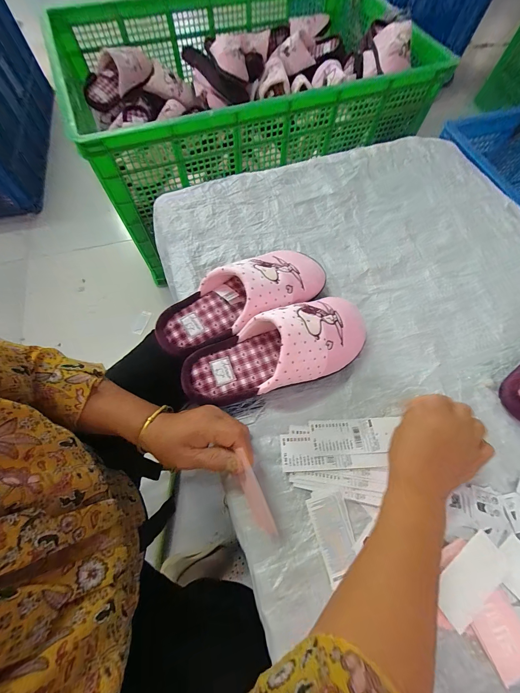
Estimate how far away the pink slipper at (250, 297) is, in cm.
37.6
